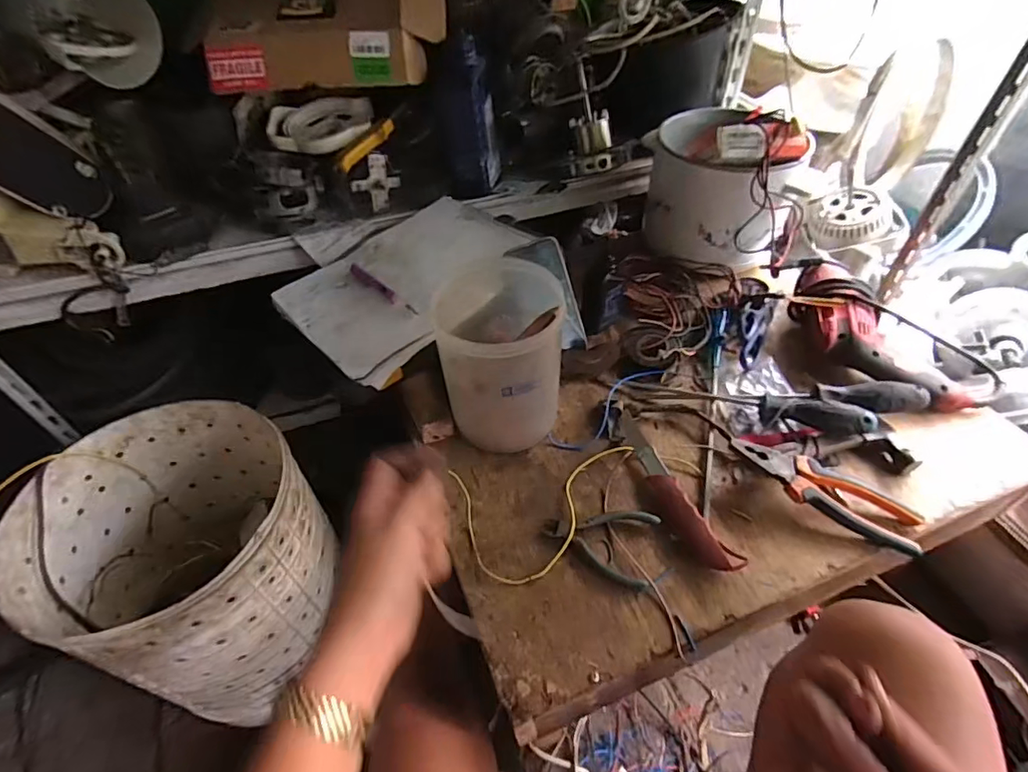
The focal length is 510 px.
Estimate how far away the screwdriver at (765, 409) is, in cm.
59.9
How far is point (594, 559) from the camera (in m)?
0.512
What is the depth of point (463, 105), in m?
0.759
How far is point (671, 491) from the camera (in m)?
0.539
